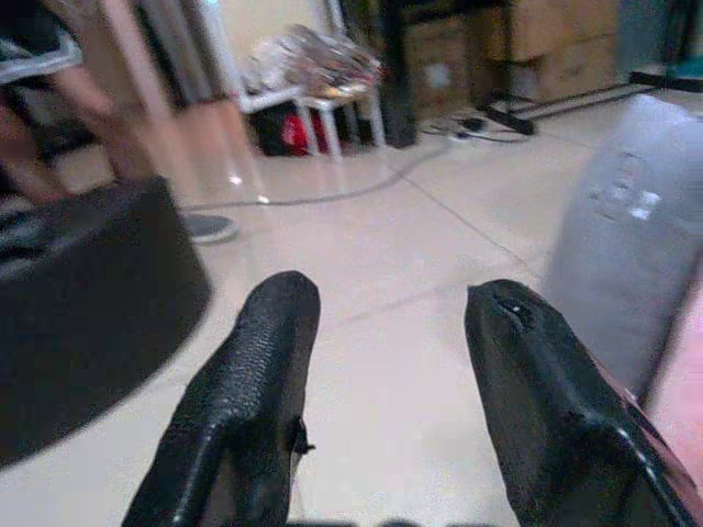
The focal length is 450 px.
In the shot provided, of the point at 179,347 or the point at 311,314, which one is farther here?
the point at 179,347

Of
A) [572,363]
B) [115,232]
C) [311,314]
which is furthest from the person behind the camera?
[115,232]

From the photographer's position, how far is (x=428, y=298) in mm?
927

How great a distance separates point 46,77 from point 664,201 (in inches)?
49.72

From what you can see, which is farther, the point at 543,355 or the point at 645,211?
the point at 645,211

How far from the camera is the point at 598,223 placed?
1.677 ft

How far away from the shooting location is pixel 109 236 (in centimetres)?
82.2

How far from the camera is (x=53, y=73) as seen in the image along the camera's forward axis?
104.9cm

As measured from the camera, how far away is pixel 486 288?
8.9cm

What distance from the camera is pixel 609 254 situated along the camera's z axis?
49.7 cm

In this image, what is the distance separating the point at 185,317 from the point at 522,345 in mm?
998

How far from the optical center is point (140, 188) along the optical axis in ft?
2.958

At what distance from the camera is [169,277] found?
3.097 ft

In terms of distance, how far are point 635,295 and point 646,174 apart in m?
0.128

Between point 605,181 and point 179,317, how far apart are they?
83.0 centimetres

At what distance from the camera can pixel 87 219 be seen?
2.681ft

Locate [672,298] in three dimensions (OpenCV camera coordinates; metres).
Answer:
(0.319, 0.037, 0.458)

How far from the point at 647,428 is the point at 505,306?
0.088 ft

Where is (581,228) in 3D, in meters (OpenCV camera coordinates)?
(0.267, -0.040, 0.538)

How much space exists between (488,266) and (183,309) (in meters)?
0.668

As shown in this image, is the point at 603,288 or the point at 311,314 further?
the point at 603,288

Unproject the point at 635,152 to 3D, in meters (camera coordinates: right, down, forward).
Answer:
(0.304, -0.121, 0.495)

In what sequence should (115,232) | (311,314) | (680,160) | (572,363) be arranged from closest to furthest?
(572,363)
(311,314)
(680,160)
(115,232)
